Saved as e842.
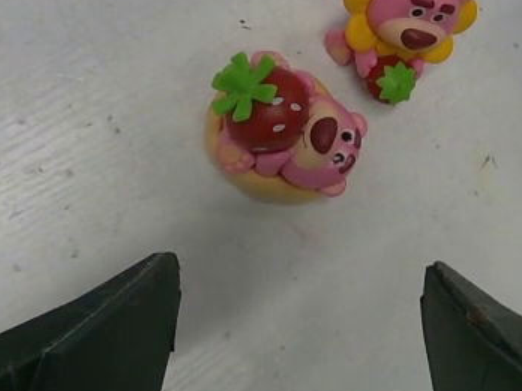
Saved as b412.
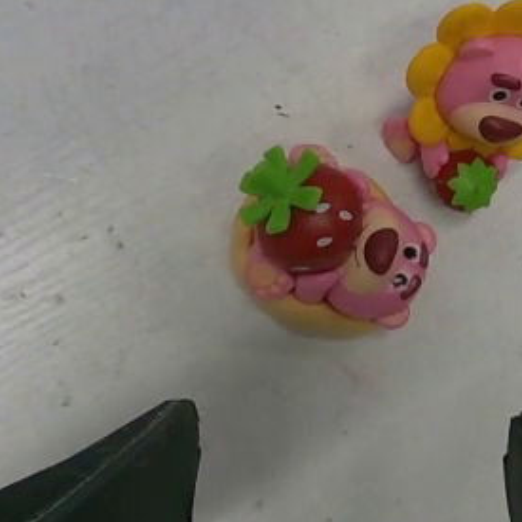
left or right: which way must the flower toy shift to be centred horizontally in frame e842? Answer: Left
